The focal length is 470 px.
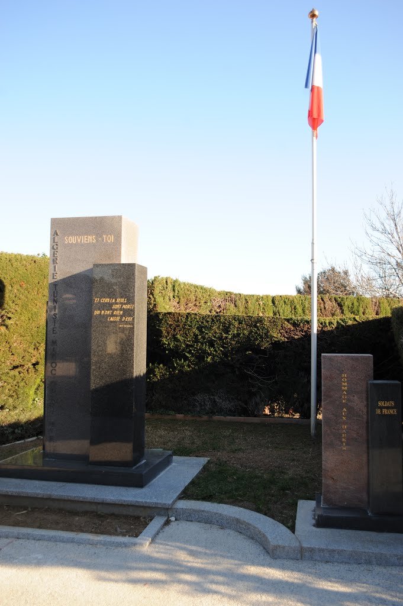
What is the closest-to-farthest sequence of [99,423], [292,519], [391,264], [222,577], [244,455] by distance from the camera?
[222,577]
[292,519]
[99,423]
[244,455]
[391,264]

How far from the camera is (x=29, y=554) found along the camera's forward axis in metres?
3.97

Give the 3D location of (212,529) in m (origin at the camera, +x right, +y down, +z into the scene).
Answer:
(0.11, 2.17, 4.47)

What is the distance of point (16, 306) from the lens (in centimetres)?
846

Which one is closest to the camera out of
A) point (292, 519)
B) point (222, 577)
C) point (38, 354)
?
point (222, 577)

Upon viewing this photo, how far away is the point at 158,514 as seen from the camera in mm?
4758

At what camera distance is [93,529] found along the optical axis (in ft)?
14.6

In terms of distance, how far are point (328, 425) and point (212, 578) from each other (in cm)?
170

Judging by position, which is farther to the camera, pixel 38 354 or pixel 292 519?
pixel 38 354

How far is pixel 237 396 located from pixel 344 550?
6927mm

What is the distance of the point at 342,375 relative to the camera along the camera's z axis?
4422mm

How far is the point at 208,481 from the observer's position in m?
5.64

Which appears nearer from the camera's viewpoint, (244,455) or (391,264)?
(244,455)

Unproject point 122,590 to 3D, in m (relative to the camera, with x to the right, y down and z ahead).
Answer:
(-0.57, 2.07, 3.36)

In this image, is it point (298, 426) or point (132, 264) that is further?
point (298, 426)

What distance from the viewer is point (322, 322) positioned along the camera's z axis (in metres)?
10.2

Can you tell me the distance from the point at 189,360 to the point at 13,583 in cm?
747

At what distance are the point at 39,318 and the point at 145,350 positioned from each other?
3.80 m

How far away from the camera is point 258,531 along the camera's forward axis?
4164 mm

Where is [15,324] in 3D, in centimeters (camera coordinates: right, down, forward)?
(-337, 39, 845)

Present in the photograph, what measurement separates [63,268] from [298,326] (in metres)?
5.90

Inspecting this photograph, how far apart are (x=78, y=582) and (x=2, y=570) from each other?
0.67 meters

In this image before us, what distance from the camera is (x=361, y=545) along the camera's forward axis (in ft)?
12.6
